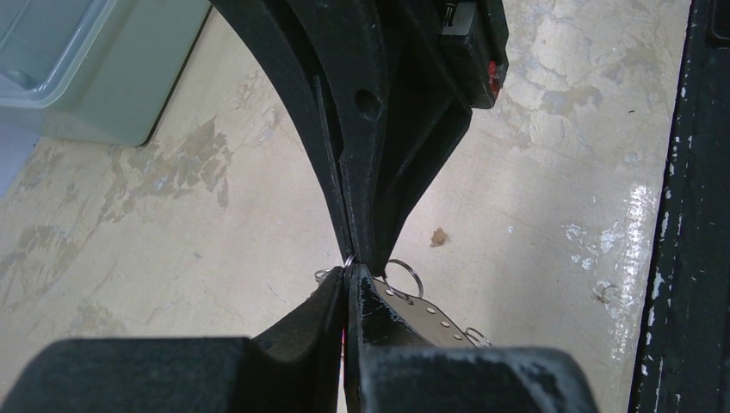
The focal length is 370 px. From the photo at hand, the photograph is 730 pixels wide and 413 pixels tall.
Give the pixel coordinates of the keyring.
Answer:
(349, 260)

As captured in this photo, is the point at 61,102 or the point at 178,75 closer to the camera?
the point at 61,102

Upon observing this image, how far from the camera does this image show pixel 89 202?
0.428 m

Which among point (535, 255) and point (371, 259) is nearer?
point (371, 259)

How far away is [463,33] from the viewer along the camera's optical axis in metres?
0.107

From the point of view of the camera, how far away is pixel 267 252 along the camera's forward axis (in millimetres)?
343

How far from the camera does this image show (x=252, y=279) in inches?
13.28

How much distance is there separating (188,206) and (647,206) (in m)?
0.414

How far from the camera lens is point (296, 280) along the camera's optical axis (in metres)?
0.326

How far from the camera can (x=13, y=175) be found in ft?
1.589

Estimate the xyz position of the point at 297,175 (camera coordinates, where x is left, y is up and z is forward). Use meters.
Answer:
(0.072, 0.034, 0.363)

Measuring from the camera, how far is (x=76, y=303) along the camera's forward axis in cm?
38.3

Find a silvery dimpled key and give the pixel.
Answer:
(423, 315)

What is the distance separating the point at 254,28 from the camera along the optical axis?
0.100m

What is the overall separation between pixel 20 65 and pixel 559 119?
1.530 feet

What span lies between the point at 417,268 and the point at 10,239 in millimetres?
495

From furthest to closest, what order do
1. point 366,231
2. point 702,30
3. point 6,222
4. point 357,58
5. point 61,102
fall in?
point 6,222
point 61,102
point 702,30
point 366,231
point 357,58

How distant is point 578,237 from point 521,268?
4.9cm

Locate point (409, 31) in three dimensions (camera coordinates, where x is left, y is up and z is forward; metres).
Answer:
(-0.011, 0.049, 0.102)
